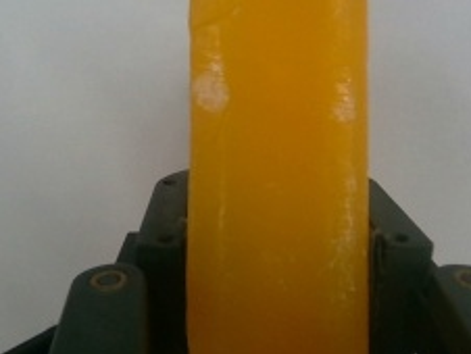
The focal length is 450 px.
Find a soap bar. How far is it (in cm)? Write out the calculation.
Location: (278, 217)
Endpoints: (190, 181), (365, 181)
Apparent size = 365 − 190 = 175 px
True size ≈ 2.8 cm
Distance = focal length × true size / apparent size = 450 × 2.8 / 175 = 7.2 cm
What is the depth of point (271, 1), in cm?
7.0
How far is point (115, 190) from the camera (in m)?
0.167
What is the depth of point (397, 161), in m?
0.168
